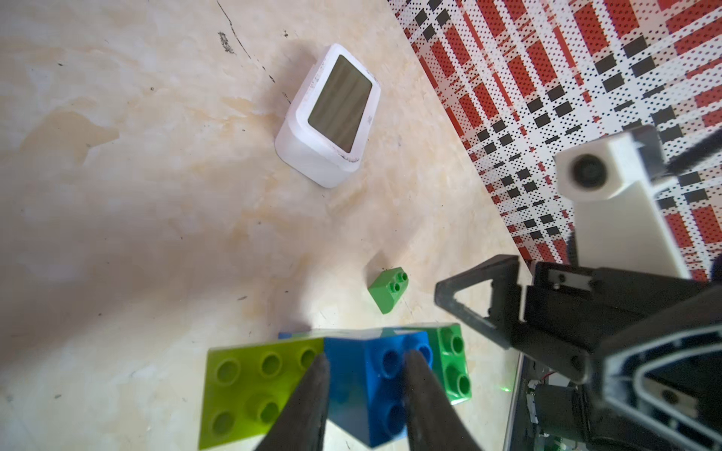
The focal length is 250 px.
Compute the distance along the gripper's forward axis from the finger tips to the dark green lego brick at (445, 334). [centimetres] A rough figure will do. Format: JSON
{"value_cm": 3}
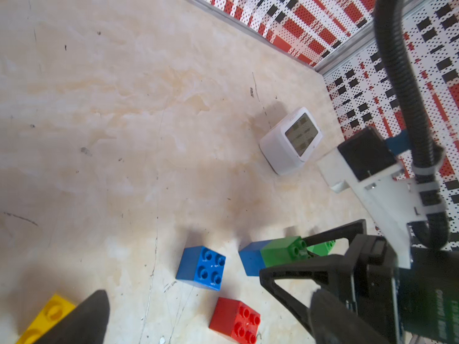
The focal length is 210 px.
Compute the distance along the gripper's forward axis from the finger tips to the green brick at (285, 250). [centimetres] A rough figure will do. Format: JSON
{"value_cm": 11}
